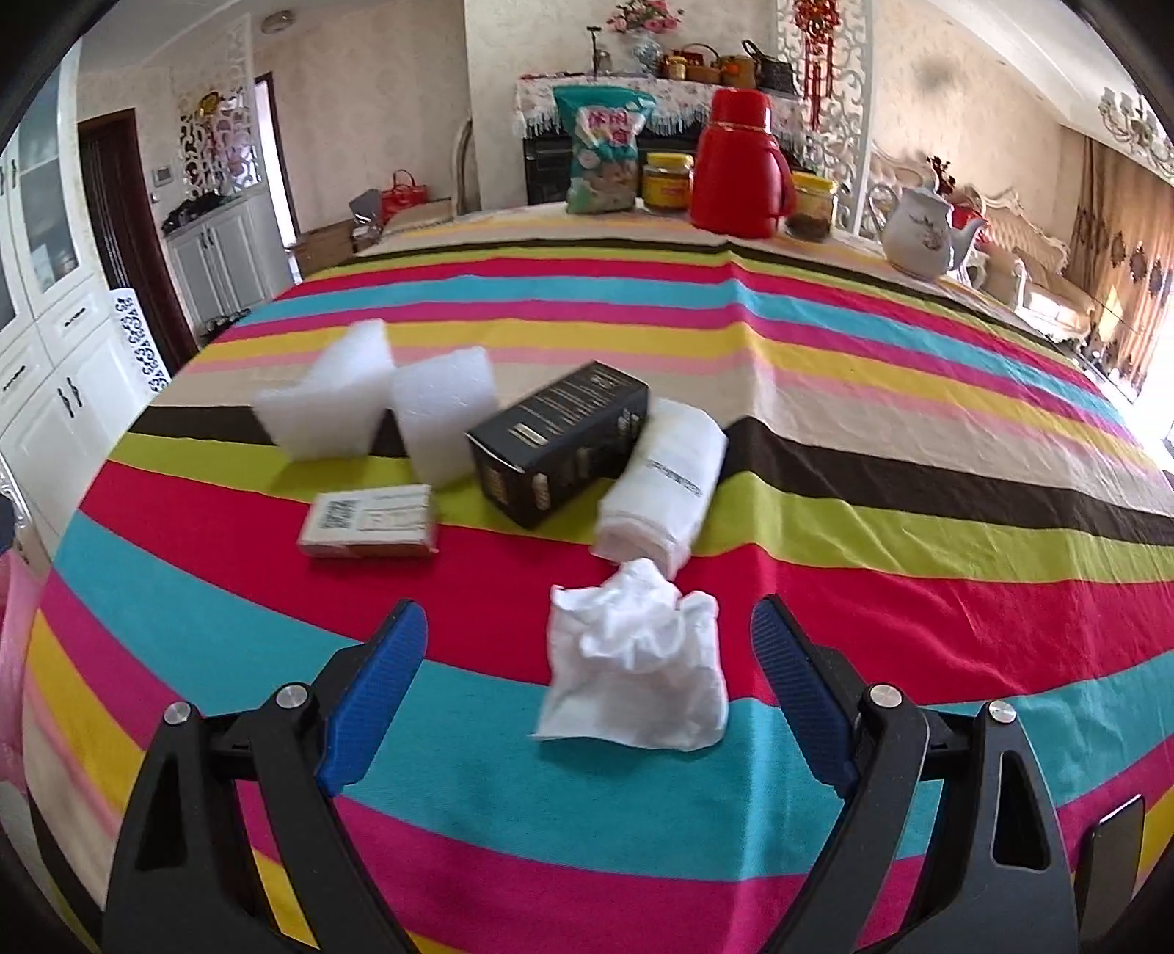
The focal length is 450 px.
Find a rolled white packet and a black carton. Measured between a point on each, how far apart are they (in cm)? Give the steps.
Rolled white packet: at (665, 485), depth ≈ 18.4 cm
Black carton: at (558, 448), depth ≈ 18.8 cm
Offset in the image plane ≈ 4.6 cm
Depth offset = 18.8 - 18.4 = 0.4 cm
Distance = √(offset in the image plane² + depth offset²) = √(4.6² + 0.4²) = 4.6 cm
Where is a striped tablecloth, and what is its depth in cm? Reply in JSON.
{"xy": [918, 382], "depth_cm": 29.5}
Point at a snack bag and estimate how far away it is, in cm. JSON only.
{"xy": [606, 155], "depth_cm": 56.8}
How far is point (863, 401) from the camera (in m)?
0.27
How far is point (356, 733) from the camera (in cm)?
6.8
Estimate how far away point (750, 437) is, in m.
0.23
